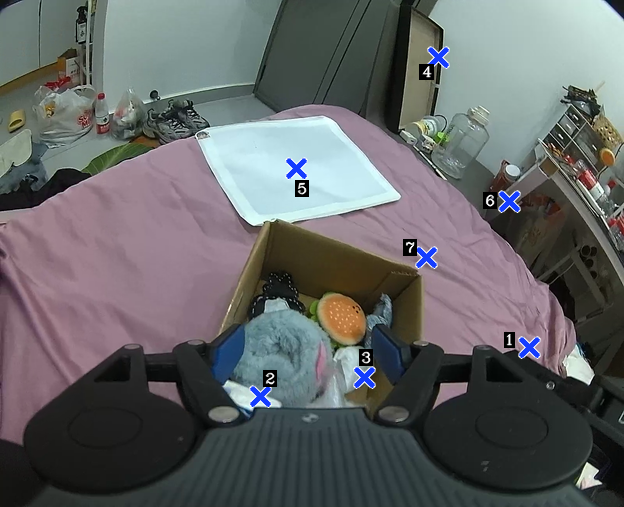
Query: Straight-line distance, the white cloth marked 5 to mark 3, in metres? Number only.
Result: 0.33
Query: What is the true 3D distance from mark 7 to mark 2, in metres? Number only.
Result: 0.33
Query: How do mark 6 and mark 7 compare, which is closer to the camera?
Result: mark 7
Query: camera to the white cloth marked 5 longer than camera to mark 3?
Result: Yes
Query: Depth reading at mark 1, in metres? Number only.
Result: 0.40
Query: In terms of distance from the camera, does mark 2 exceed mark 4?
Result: No
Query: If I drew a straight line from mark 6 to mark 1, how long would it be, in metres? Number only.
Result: 0.42
